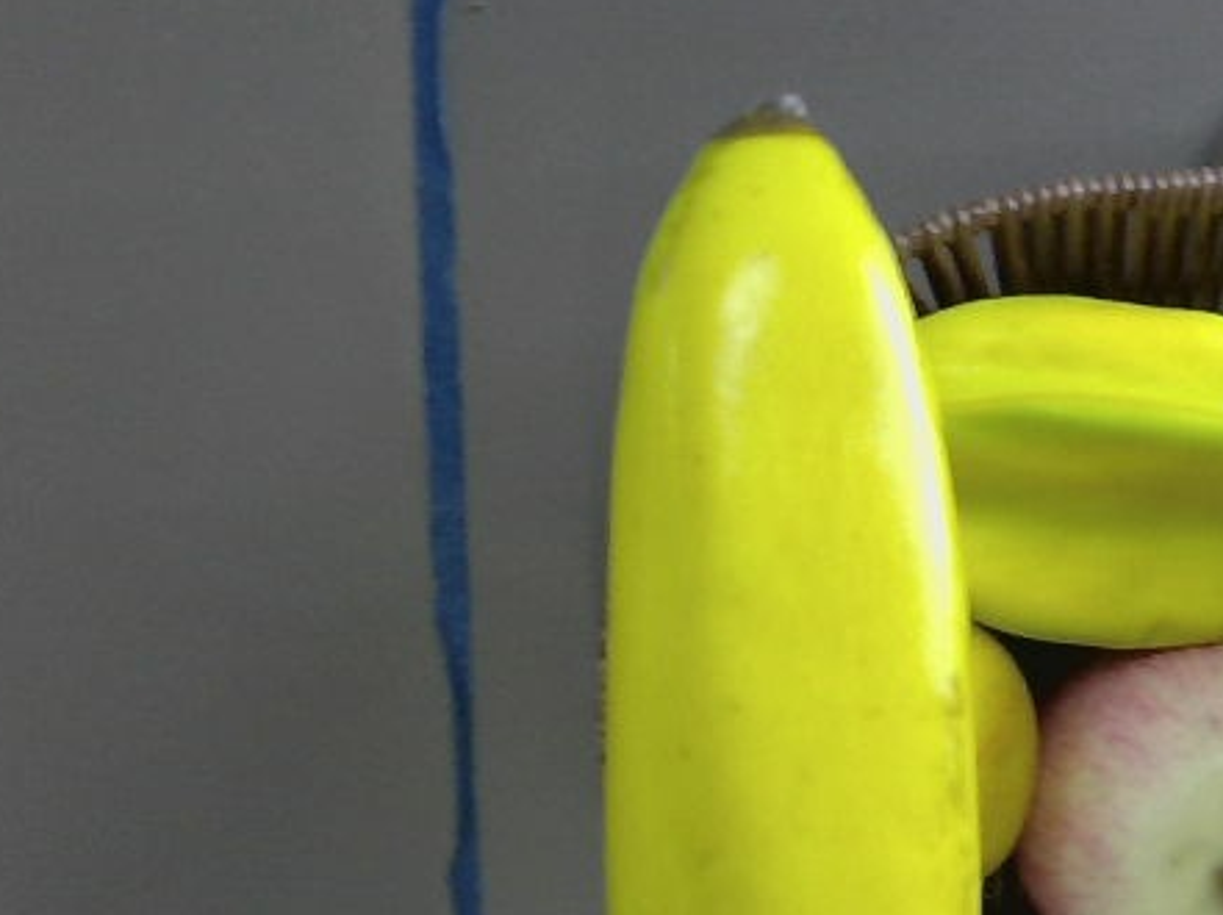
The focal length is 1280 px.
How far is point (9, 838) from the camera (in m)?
0.349
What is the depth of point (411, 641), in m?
0.331
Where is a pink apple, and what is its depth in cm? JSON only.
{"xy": [1163, 747], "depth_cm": 23.3}
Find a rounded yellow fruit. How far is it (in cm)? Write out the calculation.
Pixel: (1005, 713)
Endpoints: (999, 643), (1013, 847)
Size in pixels = √((1013 - 999)² + (847 - 643)²) = 204 px
True size ≈ 3.9 cm
Distance = focal length × true size / size in pixels = 1280 × 3.9 / 204 = 24.5 cm
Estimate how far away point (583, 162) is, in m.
0.319
